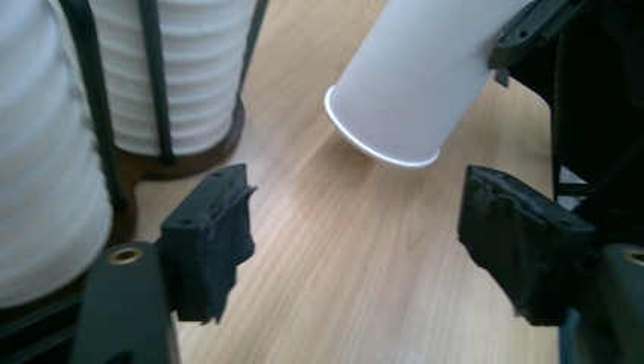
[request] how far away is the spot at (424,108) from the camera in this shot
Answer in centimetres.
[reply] Around 18.7 cm.
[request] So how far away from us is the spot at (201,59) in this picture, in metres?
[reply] It's 0.150 m away.
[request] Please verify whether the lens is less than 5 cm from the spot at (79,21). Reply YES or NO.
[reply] NO.
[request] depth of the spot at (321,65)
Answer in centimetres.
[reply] The spot at (321,65) sits about 31.8 cm away.
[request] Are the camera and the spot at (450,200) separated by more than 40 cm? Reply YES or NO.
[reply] NO.
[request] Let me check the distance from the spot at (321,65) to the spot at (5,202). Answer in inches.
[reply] ~10.6 in
